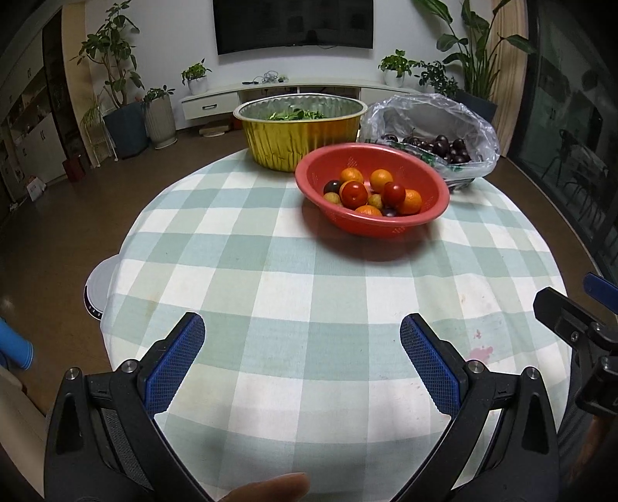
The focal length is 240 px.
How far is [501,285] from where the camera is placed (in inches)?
8.44

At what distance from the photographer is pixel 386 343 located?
187mm

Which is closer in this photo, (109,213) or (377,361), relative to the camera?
(377,361)

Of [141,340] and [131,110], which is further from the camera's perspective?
[131,110]

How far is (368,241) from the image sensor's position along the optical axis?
272mm

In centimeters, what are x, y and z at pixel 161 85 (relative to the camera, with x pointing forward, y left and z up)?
(155.3, 130.9, 151.7)

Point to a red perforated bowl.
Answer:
(421,208)

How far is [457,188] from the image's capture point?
14.07 inches

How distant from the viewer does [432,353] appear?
75 millimetres

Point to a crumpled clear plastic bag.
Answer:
(436, 111)

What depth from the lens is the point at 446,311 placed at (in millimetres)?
202

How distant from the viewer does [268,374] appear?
17.2 centimetres

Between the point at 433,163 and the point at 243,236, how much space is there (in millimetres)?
294

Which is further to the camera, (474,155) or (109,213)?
(109,213)

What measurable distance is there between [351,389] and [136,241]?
12.89 inches

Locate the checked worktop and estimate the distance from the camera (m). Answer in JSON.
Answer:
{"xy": [270, 292], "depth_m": 0.228}

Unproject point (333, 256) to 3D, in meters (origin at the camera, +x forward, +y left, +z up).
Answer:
(0.257, -0.034, -0.010)

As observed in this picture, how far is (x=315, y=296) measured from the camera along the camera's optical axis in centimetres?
22.4

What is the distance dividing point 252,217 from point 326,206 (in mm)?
118

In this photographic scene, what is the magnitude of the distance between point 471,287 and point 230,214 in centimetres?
31.7
